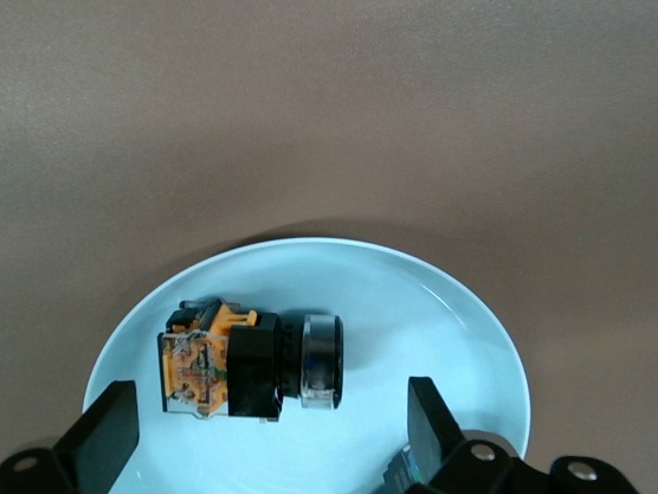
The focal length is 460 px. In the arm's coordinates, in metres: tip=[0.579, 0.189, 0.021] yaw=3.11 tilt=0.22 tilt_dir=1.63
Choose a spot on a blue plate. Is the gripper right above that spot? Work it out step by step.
Blue plate: pixel (412, 321)
Spot straight below the gripper: (275, 388)
Gap right in the image ≈ 0.057 m
Gap up in the image ≈ 0.008 m
Image right, in the arm's axes = (cos(yaw), sin(yaw)) = (cos(3.11), sin(3.11)) = (-1.000, 0.032)
Image up, in the arm's axes = (-sin(yaw), cos(yaw)) = (-0.032, -1.000)
Move = gap right × image right + gap up × image up = 0.057 × (-1.000, 0.032) + 0.008 × (-0.032, -1.000) = (-0.057, -0.006) m
Target = tip + move = (0.579, 0.189) + (-0.057, -0.006) = (0.522, 0.183) m
Distance to move = √((-0.057)² + (-0.006)²) = 0.057 m
Lined up (within 0.02 m)? 0.057 ≥ 0.02, so no
